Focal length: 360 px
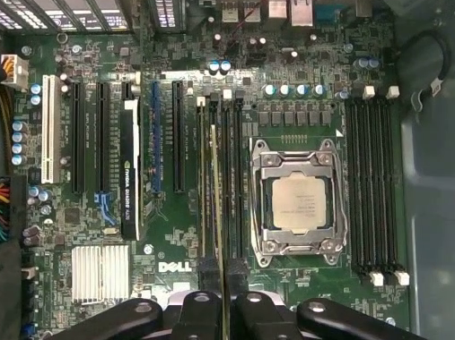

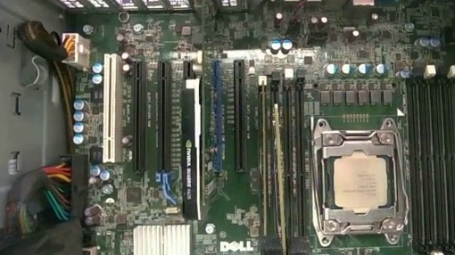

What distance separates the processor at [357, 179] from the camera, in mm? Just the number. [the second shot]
283

